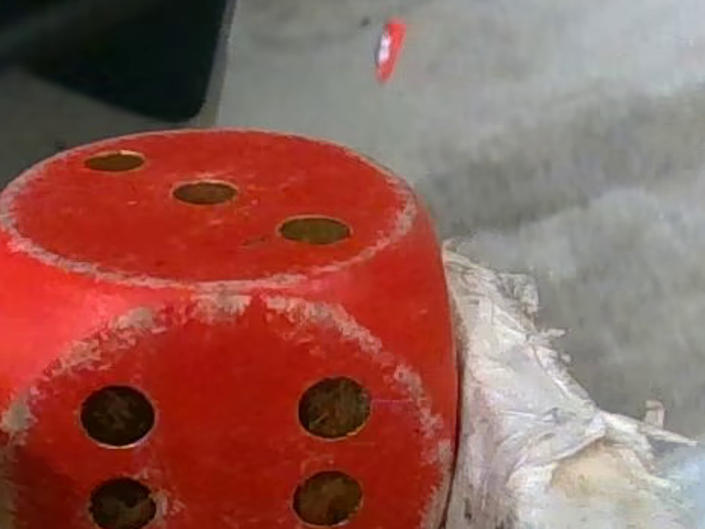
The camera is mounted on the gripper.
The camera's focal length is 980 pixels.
the carpet seen at 660,84 camera depth: 92.3 cm
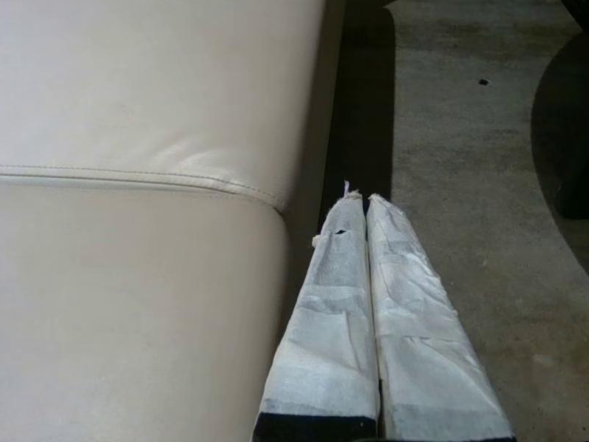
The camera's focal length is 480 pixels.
the point at 573,143 camera depth: 92.3 cm
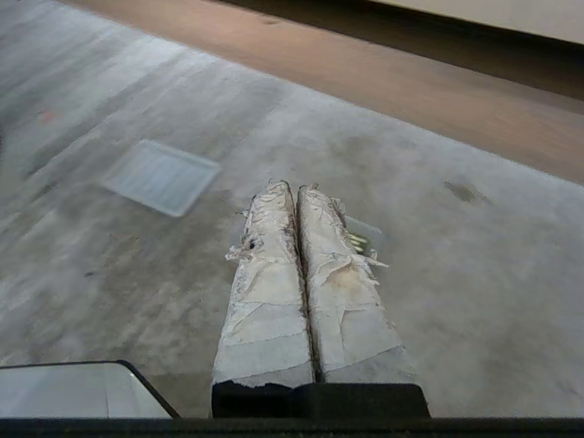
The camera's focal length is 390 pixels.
the lid seen at 162,176 camera depth: 100.6 cm
